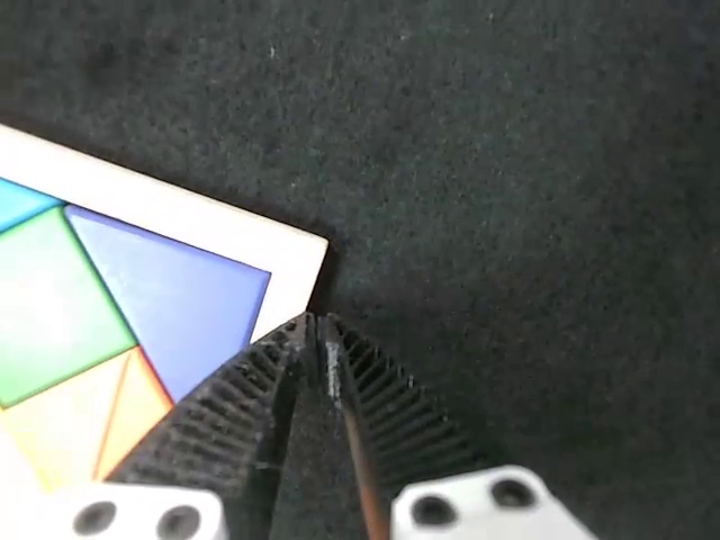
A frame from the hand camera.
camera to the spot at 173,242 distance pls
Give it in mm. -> 122 millimetres.
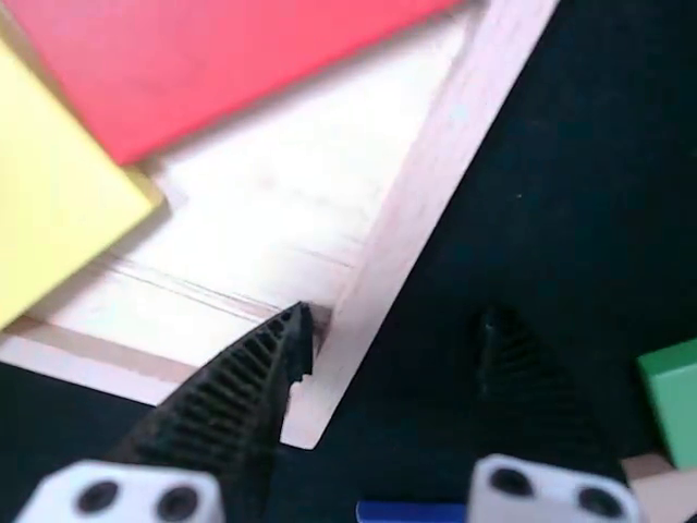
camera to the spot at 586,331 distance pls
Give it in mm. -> 117 millimetres.
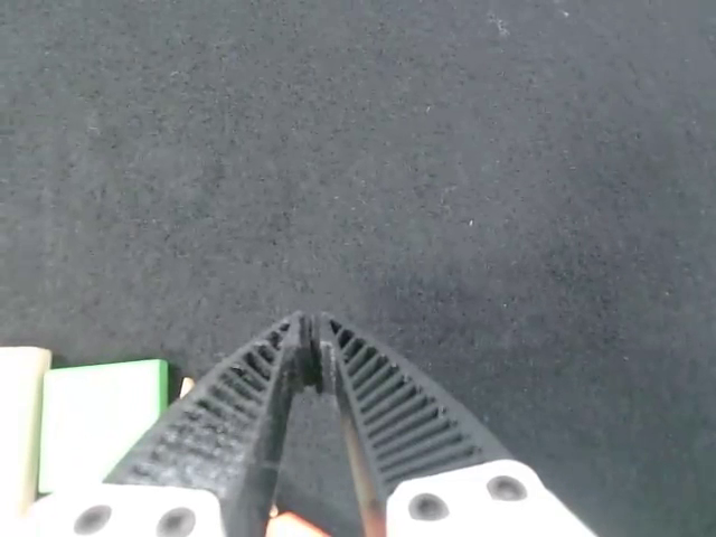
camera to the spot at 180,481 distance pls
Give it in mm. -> 81 millimetres.
